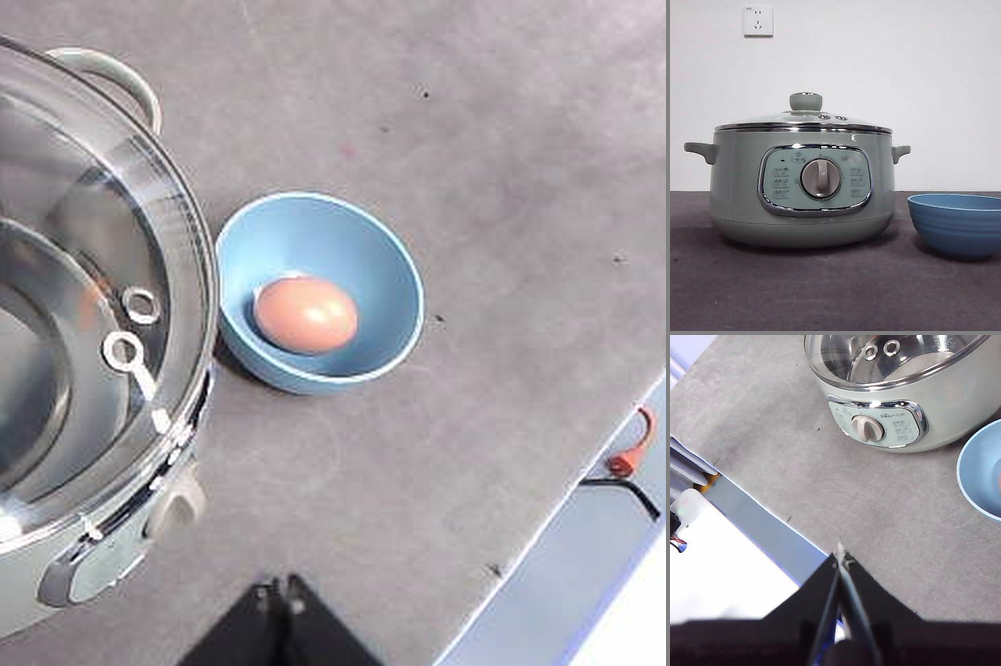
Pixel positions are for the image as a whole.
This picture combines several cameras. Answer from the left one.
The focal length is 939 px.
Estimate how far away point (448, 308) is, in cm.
59.4
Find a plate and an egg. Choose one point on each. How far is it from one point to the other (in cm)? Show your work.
Plate: at (390, 283), depth ≈ 53.2 cm
Egg: at (308, 314), depth ≈ 50.9 cm
Gap in the image plane ≈ 5.2 cm
Depth gap = 53.2 - 50.9 = 2.3 cm
Total distance = √(gap in the image plane² + depth gap²) = √(5.2² + 2.3²) = 5.7 cm
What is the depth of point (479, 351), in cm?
58.5
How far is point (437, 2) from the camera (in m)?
0.718
